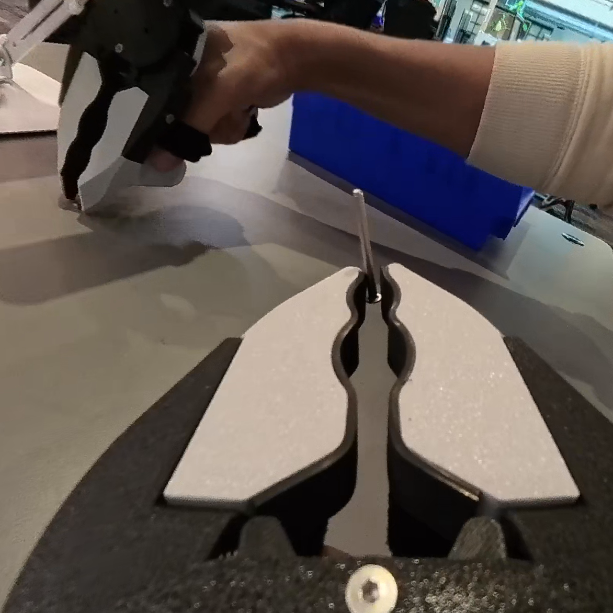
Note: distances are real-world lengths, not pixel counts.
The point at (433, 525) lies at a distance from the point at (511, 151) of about 31 cm.
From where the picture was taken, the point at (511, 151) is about 30 cm away.
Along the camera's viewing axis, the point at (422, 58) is 30 cm out.
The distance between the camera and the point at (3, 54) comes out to 43 cm.
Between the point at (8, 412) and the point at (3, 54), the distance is 39 cm.
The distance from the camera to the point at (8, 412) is 19 cm.
